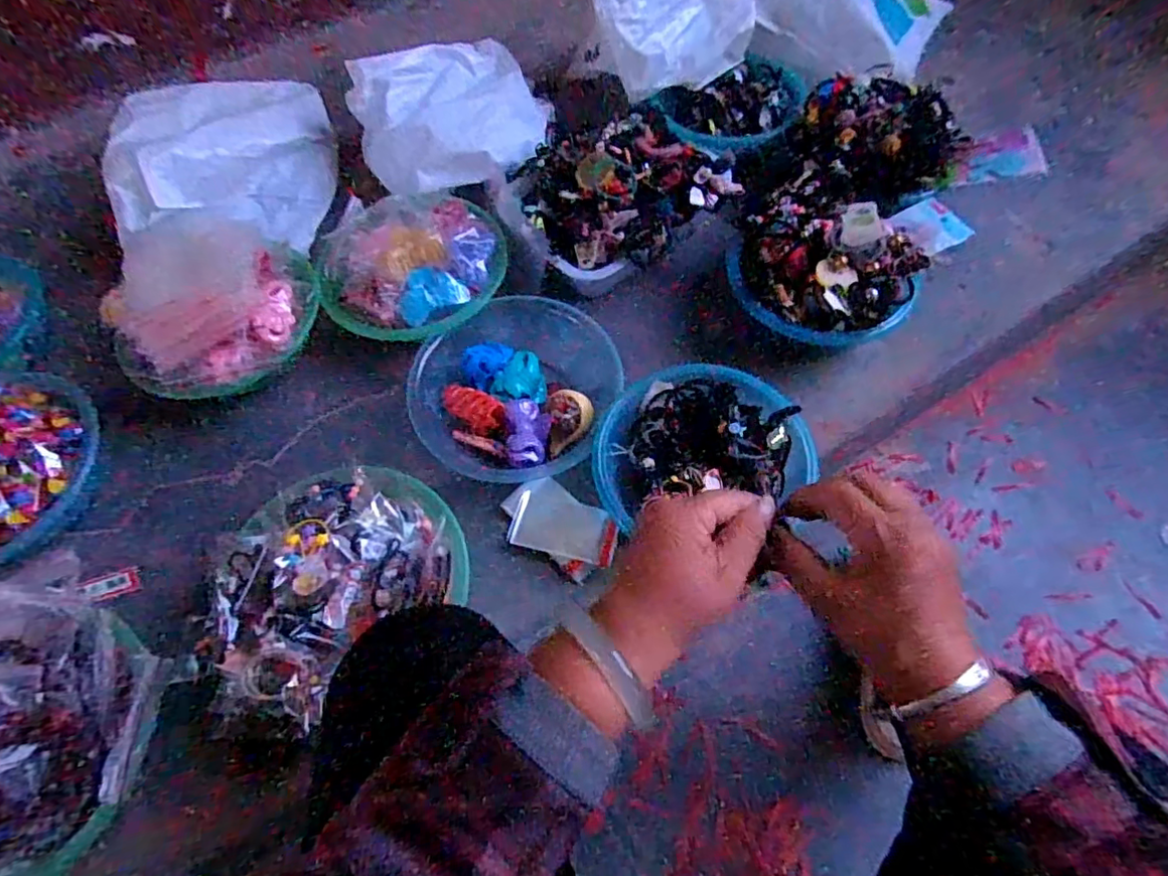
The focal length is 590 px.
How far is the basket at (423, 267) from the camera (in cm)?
73.5
